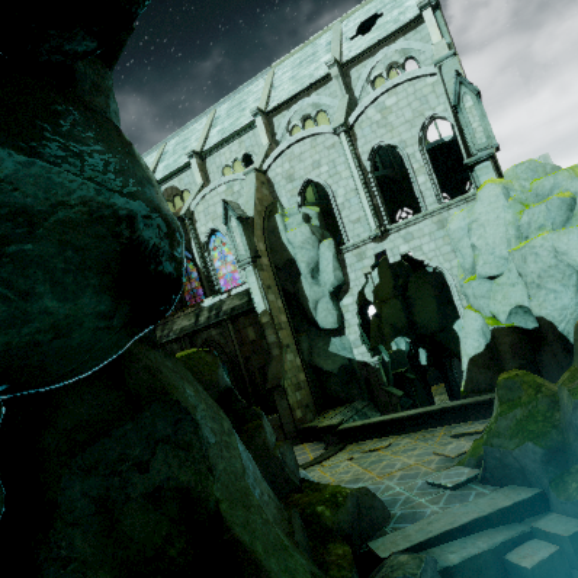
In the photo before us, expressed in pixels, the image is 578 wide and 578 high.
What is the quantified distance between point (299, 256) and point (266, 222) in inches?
110

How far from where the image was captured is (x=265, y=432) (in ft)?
35.2

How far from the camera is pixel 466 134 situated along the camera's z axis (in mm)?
19345

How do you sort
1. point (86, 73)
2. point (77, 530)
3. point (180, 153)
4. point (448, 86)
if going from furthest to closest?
point (180, 153) → point (448, 86) → point (86, 73) → point (77, 530)

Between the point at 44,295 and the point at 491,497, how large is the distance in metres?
9.60

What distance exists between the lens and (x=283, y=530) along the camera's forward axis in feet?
26.0

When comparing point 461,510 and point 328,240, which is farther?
point 328,240

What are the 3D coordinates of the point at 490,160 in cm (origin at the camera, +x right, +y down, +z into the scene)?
(783, -497, 1885)

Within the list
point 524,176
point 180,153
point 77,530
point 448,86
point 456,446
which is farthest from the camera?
point 180,153

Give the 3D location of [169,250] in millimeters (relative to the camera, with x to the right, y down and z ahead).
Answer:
(-1520, -474, 5848)

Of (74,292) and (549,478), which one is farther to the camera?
(549,478)

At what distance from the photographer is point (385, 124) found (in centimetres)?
2573

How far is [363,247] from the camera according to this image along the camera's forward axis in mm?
26131

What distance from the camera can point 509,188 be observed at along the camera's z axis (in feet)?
58.9

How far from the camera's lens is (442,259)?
24.2 m

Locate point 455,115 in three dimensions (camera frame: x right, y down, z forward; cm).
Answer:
(713, -742, 2083)

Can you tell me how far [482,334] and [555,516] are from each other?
10169 millimetres

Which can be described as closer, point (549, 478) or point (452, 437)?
point (549, 478)

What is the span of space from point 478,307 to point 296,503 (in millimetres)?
12077

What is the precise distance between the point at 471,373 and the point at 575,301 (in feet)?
15.6

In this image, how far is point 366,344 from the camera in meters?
26.6

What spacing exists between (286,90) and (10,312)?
32330 millimetres

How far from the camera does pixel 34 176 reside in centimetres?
466
